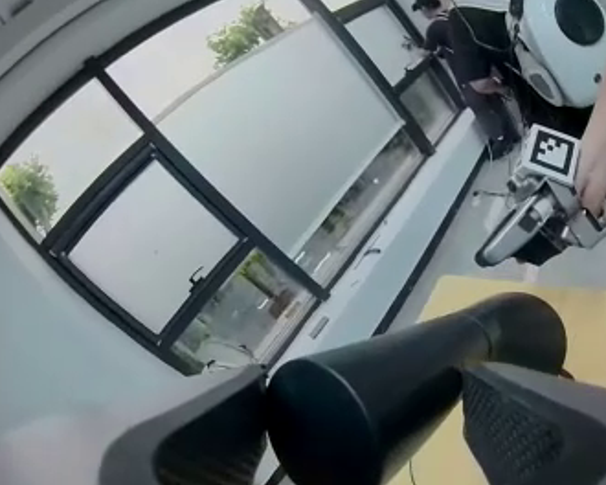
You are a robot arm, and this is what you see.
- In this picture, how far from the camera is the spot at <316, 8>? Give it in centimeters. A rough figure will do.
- 184 centimeters
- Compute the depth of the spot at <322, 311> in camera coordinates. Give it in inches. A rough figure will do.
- 72 inches
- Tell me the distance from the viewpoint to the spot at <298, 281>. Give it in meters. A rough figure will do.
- 1.89 meters
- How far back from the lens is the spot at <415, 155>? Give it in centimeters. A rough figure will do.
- 229 centimeters
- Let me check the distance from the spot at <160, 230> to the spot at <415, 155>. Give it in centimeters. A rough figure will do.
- 209 centimeters
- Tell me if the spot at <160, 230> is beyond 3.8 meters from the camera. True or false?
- false
